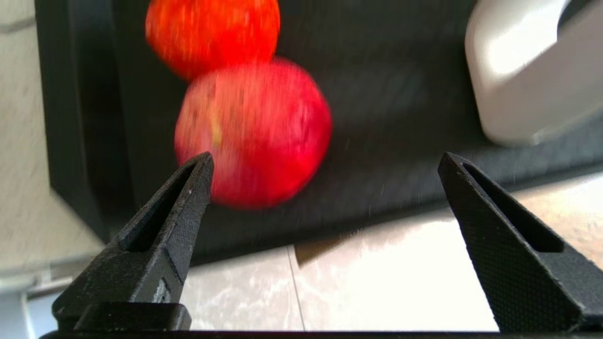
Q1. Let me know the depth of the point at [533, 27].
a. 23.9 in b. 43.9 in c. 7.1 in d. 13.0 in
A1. c. 7.1 in

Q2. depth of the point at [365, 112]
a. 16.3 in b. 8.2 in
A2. b. 8.2 in

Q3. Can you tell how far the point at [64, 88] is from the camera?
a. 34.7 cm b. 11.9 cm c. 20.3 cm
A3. c. 20.3 cm

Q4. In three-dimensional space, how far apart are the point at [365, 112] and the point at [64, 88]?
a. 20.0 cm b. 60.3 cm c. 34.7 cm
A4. a. 20.0 cm

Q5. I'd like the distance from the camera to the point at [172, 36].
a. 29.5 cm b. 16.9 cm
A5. b. 16.9 cm

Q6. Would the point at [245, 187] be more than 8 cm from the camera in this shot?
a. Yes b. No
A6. a. Yes

